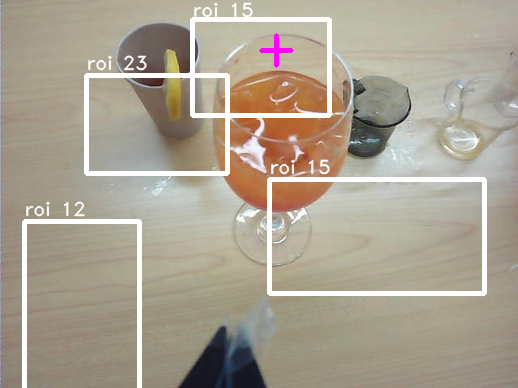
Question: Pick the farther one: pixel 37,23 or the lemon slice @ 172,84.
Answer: Pixel 37,23.

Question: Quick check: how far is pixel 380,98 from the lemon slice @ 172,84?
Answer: 7.6 inches.

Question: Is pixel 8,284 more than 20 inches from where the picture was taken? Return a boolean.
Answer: False

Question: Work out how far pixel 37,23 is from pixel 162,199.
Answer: 11.8 inches.

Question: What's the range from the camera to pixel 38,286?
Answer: 12.8 inches.

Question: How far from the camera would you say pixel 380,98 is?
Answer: 13.8 inches.

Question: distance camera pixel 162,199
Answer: 14.2 inches.

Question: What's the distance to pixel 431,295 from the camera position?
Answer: 12.8 inches.

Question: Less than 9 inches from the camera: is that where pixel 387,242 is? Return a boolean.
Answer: False

